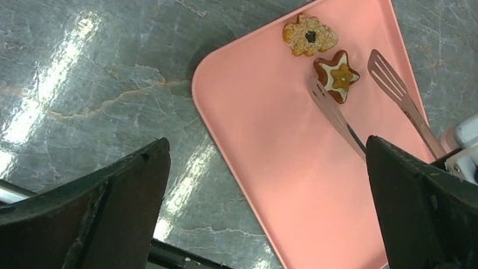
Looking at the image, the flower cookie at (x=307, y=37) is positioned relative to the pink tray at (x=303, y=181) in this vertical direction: up.
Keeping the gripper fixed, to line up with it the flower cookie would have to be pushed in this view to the left.
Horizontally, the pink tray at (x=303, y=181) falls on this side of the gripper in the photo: right
